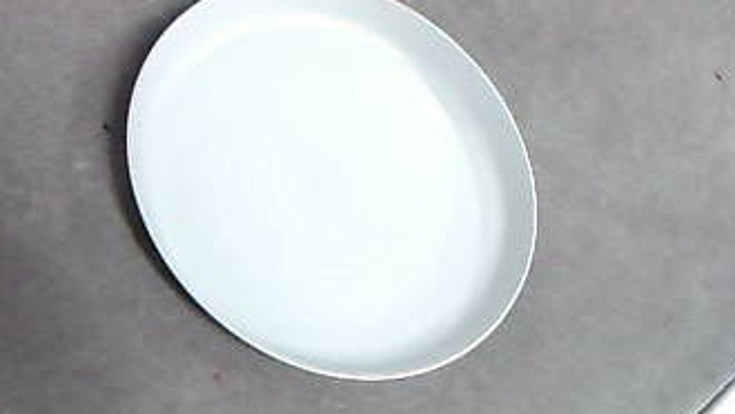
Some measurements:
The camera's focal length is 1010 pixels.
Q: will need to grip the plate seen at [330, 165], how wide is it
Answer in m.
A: Around 0.189 meters.
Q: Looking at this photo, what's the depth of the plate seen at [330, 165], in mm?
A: Around 447 millimeters.
